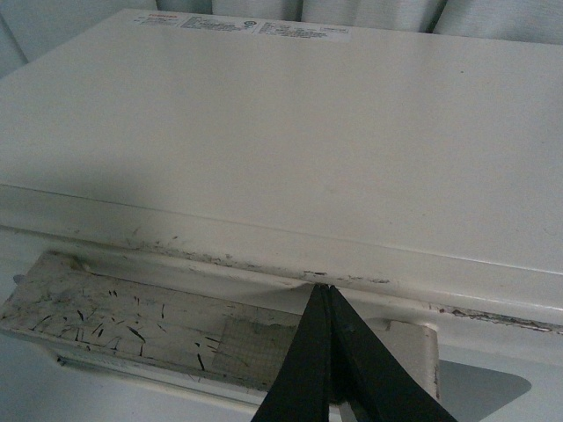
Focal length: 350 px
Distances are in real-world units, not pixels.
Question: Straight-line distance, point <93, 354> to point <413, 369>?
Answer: About 9.0 cm apart.

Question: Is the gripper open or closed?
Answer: The gripper looks closed, with its dark fingers meeting at the tip.

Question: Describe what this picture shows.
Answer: A dark, pointed gripper is in front of a large white object with a flat top, labels at the back and a worn, scratched handle-like part at the front.

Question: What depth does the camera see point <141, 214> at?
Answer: That's 11.3 cm.

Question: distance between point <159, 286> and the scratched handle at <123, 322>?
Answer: Around 1.5 cm, point to point.

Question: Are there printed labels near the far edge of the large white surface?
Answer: Yes, there are printed labels near its far edge.

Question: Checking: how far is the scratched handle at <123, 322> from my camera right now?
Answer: It's roughly 10.4 cm from the lens.

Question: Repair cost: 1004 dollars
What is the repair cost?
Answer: 1004 dollars

